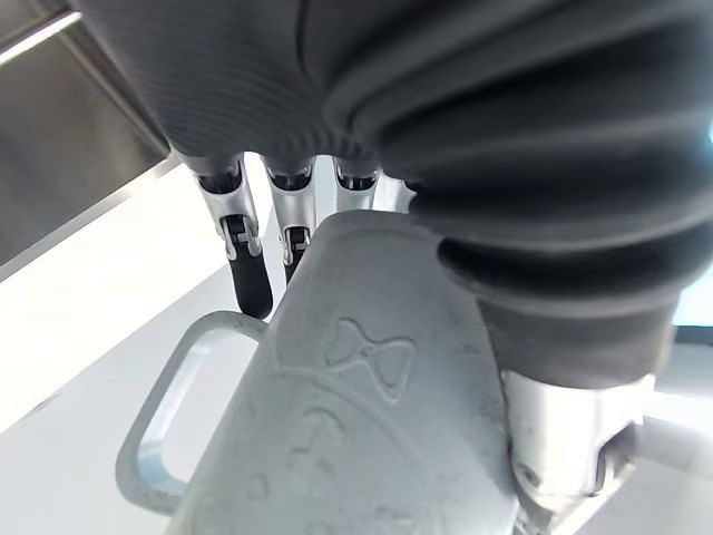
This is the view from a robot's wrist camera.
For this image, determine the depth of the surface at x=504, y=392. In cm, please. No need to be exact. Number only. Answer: 7
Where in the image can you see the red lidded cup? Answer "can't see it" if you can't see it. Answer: can't see it
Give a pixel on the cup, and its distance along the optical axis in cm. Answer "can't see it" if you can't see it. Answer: x=368, y=435, 7 centimeters
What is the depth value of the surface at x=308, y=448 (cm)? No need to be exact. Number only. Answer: 7
